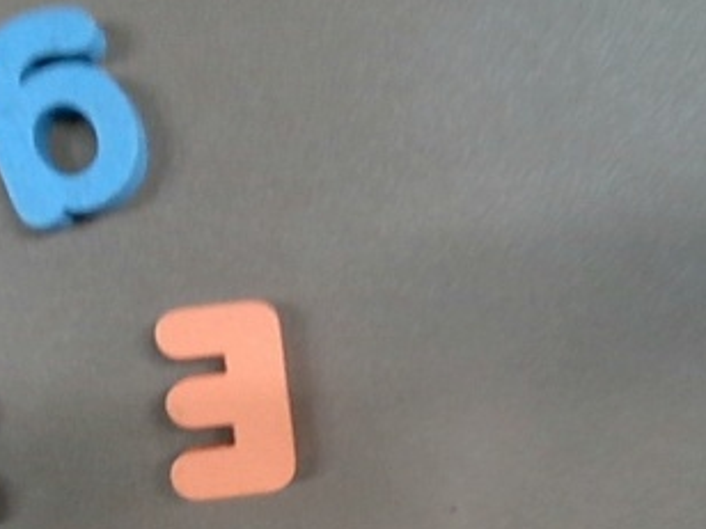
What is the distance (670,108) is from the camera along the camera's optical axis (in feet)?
0.51

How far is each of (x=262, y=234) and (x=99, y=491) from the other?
52 millimetres

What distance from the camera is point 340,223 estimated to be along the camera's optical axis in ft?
0.50

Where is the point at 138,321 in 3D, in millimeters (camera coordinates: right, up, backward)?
(-37, -10, -149)

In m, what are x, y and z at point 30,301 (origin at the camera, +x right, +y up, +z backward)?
(-0.055, -0.006, -0.148)

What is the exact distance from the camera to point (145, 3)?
0.15 m

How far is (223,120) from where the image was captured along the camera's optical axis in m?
0.15

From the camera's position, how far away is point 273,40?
5.99 inches

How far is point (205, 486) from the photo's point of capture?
142mm

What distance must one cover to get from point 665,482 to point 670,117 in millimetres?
63

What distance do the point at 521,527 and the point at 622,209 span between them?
58 mm

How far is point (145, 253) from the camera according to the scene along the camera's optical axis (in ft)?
0.49

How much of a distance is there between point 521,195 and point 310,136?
3.7cm

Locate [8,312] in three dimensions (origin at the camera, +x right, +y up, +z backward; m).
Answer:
(-0.059, -0.008, -0.148)

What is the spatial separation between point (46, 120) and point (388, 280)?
63 mm

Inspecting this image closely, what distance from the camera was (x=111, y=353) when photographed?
0.15 m

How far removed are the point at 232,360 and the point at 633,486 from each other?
0.240 ft

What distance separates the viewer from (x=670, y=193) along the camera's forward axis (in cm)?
15.6
